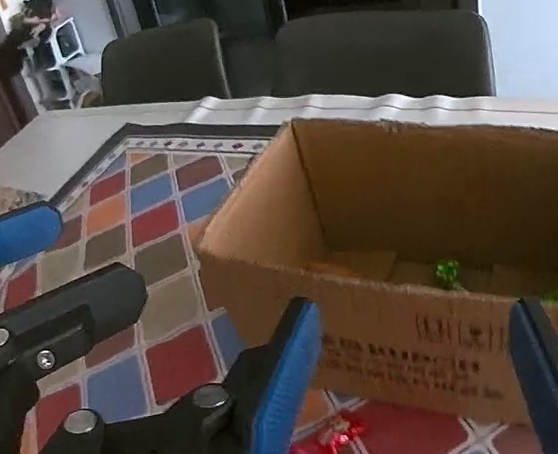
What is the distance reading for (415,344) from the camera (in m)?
0.236

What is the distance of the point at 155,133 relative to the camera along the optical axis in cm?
79.6

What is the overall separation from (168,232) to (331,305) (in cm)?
36.2

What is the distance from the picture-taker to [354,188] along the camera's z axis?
1.229ft

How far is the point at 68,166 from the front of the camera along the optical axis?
0.818 m

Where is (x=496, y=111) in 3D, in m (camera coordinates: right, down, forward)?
(0.291, -0.158, 0.565)

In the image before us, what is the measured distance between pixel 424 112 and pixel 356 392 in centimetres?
42.8

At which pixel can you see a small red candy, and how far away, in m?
(342,432), 0.304 m

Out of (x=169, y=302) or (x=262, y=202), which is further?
(x=169, y=302)

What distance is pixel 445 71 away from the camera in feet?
2.076

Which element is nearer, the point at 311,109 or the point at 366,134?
the point at 366,134

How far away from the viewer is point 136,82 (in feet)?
3.331

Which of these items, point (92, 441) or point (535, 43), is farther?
point (535, 43)

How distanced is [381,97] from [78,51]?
1927 mm

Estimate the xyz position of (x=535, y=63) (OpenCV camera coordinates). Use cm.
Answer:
(76.0, -49.9, 118.0)

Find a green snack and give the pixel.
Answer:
(447, 271)

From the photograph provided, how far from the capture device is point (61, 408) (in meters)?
0.408

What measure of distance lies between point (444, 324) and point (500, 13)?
1.261 metres

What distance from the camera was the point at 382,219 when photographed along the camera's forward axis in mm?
384
